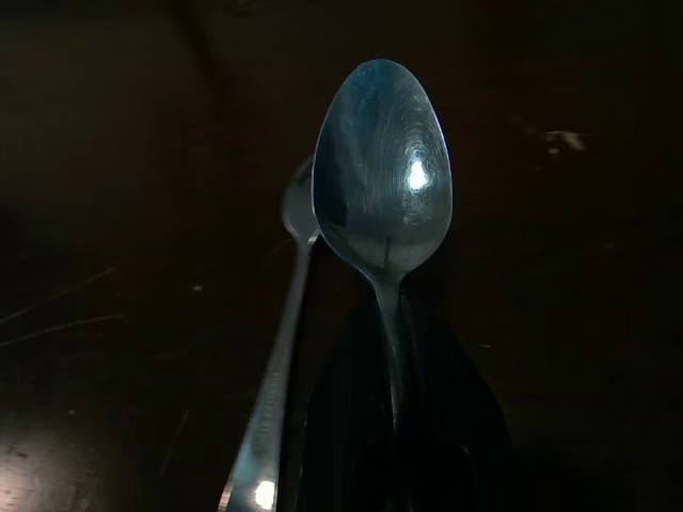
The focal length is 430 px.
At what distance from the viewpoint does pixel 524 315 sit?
133 mm

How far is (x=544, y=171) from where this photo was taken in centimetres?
16.4

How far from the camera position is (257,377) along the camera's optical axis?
0.137 meters

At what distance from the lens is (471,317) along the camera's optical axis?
0.136 metres

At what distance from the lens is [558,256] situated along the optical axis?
0.467 ft

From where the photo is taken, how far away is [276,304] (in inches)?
5.98

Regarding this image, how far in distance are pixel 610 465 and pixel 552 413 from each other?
1.7 centimetres

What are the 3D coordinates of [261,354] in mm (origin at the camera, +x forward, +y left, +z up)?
(142, 27, -37)

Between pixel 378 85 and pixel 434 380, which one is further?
pixel 378 85

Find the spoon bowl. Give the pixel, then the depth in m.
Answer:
[381, 172], 0.119 m

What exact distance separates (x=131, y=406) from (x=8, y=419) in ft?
0.154

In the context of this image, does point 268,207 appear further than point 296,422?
Yes

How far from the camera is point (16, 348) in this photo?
0.166 metres

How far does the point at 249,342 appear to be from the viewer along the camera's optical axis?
145mm

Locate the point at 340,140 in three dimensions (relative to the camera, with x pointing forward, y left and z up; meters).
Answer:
(0.122, 0.001, 0.029)

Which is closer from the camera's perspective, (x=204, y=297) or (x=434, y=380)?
(x=434, y=380)

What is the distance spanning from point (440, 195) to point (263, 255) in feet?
0.249

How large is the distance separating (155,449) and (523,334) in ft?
0.386
